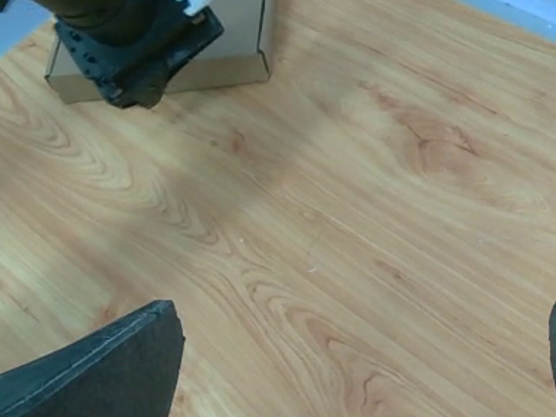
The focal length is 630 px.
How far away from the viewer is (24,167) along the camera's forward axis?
1.945 feet

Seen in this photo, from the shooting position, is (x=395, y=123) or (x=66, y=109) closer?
(x=395, y=123)

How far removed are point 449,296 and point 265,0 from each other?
1.081 ft

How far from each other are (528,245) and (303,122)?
218 mm

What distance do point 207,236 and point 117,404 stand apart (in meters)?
0.390

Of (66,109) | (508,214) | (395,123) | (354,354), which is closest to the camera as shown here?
(354,354)

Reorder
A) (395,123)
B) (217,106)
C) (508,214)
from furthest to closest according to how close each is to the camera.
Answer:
(217,106), (395,123), (508,214)

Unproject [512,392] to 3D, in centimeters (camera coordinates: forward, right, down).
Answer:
(38.3, 15.2, 11.9)

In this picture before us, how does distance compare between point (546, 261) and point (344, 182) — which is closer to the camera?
point (546, 261)

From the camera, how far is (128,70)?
0.462 metres

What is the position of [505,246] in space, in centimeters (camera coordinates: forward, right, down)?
(43.9, 16.6, 2.7)

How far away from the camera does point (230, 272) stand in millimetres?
483

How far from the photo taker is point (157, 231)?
1.706 feet

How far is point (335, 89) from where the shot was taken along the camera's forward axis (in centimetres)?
55.8

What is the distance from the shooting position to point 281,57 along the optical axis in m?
0.595

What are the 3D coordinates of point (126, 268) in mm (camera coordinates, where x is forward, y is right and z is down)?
(508, -115, 48)

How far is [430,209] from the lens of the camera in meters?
0.470

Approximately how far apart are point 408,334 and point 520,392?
8.3cm

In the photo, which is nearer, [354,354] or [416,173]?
[354,354]

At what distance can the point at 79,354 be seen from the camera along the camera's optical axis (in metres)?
0.114

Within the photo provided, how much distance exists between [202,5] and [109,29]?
65 millimetres

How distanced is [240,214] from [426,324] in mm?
174

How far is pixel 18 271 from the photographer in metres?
0.532
